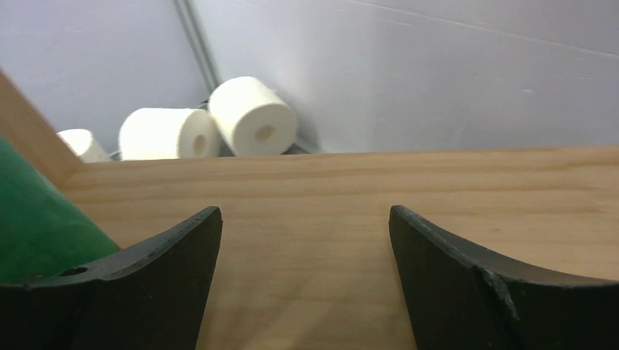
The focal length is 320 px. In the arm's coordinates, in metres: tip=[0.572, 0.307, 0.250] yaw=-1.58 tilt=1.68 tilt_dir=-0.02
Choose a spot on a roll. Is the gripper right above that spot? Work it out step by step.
Roll: at (256, 122)
Going straight down, the gripper lands at: (308, 232)
Error right in the picture ~ -0.086 m
Error up in the picture ~ 0.290 m
Picture right, in the arm's axes = (cos(yaw), sin(yaw)) = (cos(-1.58), sin(-1.58)) = (-0.009, -1.000)
Picture up, in the arm's axes = (-sin(yaw), cos(yaw)) = (1.000, -0.009)
Move = error right * picture right + error up * picture up = -0.086 * (-0.009, -1.000) + 0.290 * (1.000, -0.009) = (0.291, 0.083) m
New position = tip + move = (0.572, 0.307) + (0.291, 0.083) = (0.863, 0.390) m
Length of the move = sqrt(0.291**2 + 0.083**2) = 0.303 m
Lined up (within 0.02 m)? 0.303 >= 0.02, so no
